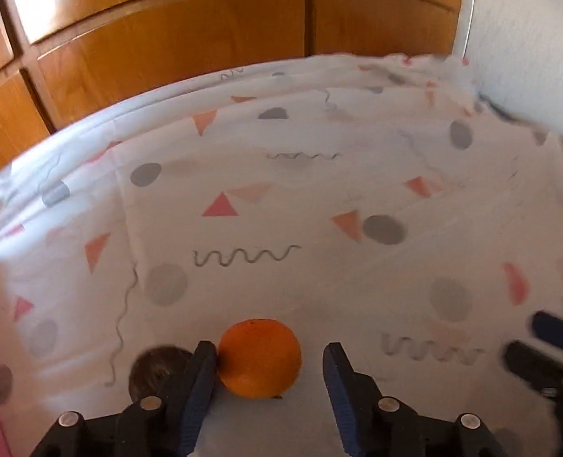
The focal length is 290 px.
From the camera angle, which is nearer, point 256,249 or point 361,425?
point 361,425

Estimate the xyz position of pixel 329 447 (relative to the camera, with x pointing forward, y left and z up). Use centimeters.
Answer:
(10.6, -2.5, -10.3)

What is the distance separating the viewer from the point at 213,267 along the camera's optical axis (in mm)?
178

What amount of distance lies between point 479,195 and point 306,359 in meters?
0.224

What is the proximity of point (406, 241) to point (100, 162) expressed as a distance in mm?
271

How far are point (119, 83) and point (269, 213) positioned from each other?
290mm

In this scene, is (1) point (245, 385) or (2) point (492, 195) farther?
(2) point (492, 195)

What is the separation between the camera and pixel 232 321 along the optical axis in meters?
0.153

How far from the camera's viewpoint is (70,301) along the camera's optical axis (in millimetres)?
157

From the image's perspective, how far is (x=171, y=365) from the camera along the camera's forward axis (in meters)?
0.115

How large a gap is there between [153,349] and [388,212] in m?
0.183

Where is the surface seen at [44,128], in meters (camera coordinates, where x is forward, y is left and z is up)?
(0.273, 0.315, 0.155)

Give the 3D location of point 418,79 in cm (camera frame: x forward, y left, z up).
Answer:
(37.7, -21.7, 24.8)

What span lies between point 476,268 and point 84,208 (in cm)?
32.6

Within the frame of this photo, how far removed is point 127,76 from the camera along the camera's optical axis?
0.299m

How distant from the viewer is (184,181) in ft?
0.760

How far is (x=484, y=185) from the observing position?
23.5cm

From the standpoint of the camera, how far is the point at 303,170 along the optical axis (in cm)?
24.0

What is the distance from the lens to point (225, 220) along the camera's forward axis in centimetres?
20.4

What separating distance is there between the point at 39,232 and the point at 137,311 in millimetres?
151

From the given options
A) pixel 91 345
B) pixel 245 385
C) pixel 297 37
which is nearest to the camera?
pixel 245 385

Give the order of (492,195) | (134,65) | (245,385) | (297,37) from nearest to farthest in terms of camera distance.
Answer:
(245,385)
(492,195)
(134,65)
(297,37)

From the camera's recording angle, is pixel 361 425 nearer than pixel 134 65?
Yes
